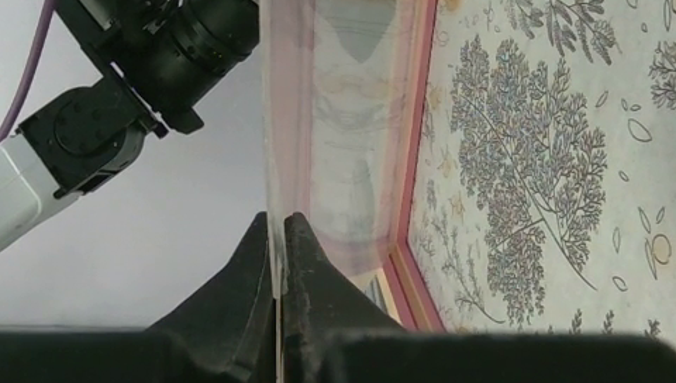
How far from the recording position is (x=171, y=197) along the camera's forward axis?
2.203 ft

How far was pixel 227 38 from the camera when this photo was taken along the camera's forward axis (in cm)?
39.7

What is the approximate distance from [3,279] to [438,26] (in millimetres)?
630

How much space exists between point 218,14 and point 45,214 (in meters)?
0.18

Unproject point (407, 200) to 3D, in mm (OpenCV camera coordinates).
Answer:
(46, 6, 422)

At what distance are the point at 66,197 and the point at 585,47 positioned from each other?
339 mm

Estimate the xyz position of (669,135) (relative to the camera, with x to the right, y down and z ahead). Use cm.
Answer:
(8.3, -1.4, 15.9)

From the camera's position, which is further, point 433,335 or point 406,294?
point 406,294

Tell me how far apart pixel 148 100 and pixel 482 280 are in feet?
0.85

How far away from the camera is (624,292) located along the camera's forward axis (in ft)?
0.59

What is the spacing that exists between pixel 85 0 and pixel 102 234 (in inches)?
14.43

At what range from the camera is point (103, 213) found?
2.215 feet

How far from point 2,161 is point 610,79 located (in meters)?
0.37

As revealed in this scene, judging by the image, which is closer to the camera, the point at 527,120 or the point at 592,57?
the point at 592,57

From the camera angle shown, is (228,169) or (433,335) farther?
(228,169)

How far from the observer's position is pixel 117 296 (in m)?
0.76

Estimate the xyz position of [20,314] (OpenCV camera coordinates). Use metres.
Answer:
(-0.409, 0.159, 0.759)

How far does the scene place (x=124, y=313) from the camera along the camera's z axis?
776 millimetres

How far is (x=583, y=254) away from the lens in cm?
19.9

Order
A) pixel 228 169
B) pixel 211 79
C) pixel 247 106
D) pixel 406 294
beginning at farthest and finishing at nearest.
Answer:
pixel 228 169 → pixel 247 106 → pixel 211 79 → pixel 406 294

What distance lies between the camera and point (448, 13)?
33.9 cm

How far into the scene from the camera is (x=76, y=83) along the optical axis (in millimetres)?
567

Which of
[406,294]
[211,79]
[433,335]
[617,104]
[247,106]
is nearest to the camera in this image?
[433,335]
